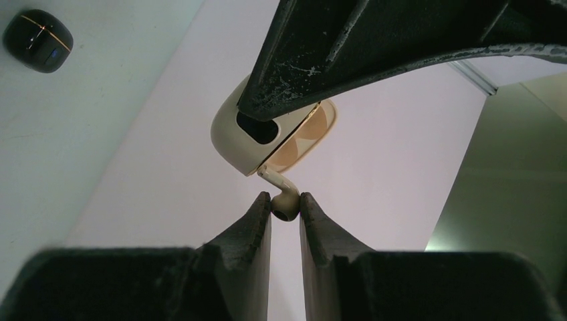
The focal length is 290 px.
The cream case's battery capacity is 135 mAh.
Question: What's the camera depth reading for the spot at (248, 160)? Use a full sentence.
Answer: From where the picture was taken, the spot at (248, 160) is about 5.3 inches away.

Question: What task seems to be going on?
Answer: The gripper seems to be taking a small cream piece out of a case or putting it in.

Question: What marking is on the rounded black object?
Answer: It has a thin gold-coloured line across it.

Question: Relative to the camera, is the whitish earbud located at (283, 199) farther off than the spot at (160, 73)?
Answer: no

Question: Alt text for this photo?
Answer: A dark gripper pinches a small cream piece beside an open cream case, with a rounded black object off to the side.

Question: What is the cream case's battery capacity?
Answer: 135 mAh

